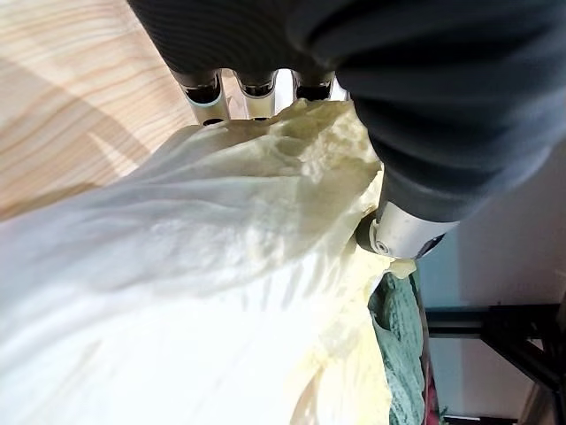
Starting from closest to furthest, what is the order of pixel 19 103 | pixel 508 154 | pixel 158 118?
pixel 508 154 < pixel 19 103 < pixel 158 118

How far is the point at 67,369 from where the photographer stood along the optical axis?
109mm

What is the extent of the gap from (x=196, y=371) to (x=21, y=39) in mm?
246

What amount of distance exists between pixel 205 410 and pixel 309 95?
159 millimetres

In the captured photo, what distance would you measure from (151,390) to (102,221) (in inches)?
3.23

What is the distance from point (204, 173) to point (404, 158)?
0.097 metres

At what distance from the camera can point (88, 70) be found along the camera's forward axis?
0.217 metres

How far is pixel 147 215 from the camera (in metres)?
0.131

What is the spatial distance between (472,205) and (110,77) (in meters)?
0.288

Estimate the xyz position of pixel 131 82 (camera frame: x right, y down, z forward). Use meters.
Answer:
(-0.149, -0.128, 0.248)

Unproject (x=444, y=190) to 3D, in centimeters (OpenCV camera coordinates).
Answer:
(3.9, -0.8, 6.8)

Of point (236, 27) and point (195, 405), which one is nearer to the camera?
point (236, 27)

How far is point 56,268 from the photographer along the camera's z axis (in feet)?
0.389

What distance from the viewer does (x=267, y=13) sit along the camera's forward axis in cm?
6.0

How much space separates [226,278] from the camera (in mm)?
123

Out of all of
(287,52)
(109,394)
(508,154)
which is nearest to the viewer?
(508,154)

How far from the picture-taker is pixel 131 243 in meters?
0.127

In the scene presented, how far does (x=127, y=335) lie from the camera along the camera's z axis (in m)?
0.117

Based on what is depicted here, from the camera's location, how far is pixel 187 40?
7.5 centimetres

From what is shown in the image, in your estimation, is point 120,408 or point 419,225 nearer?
point 419,225

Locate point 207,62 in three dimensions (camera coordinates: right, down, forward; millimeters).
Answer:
(-27, -51, 85)

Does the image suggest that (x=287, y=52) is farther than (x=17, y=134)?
No

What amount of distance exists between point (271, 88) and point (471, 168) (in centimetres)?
9.7
